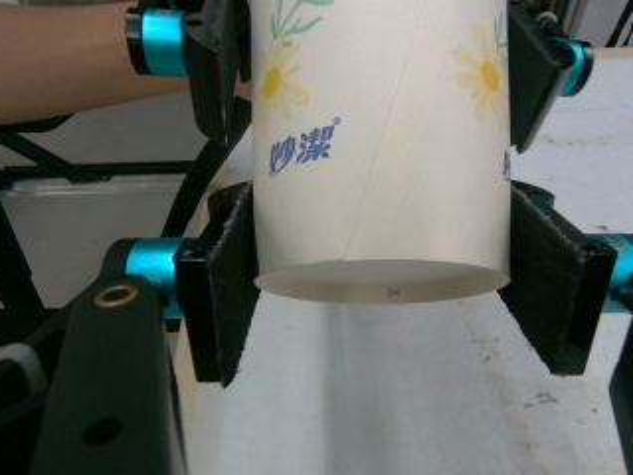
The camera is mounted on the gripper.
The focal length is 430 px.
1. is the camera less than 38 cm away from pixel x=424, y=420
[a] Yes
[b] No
a
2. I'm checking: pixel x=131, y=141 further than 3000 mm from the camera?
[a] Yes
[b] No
b
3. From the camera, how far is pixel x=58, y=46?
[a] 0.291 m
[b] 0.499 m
a
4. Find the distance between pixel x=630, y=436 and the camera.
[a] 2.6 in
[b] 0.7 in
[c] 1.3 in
a
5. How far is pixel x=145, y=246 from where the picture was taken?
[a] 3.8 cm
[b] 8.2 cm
b
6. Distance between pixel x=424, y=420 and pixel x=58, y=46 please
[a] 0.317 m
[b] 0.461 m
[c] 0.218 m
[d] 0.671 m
a
